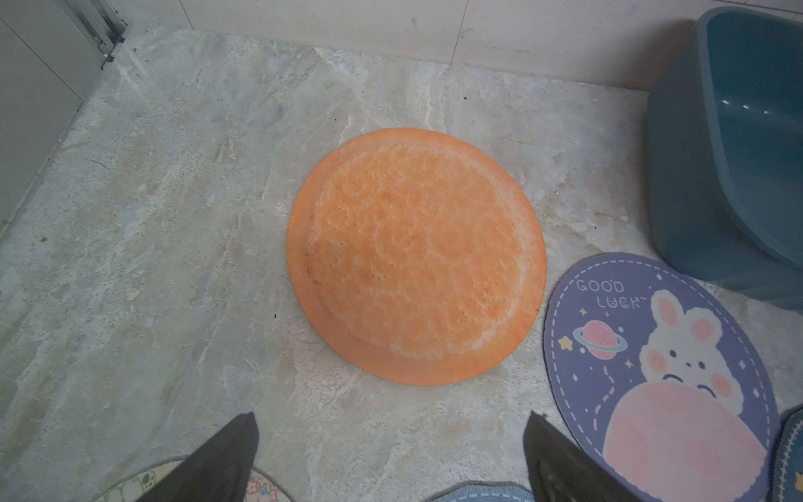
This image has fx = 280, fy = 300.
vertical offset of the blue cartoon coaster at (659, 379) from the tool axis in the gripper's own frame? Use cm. 8.2 cm down
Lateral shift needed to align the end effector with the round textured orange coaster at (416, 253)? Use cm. 1.8 cm right
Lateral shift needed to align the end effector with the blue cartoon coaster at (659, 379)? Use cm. 19.8 cm right
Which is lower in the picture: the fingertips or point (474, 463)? point (474, 463)
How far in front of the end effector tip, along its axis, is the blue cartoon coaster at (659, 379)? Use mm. ~86 mm
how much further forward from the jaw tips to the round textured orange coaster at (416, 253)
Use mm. ~139 mm
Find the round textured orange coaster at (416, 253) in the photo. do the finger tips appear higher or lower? lower
